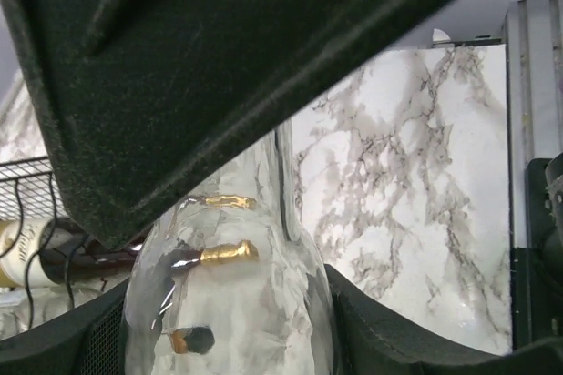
how far do the fingers have to go forward to get to the bottle seen at (x=3, y=245)
Use cm. Answer in JSON.
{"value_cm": 16.0}
Tell me whether the bottle seen at (x=3, y=245) is left or right of the end effector. Answer in JSON.
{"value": "left"}
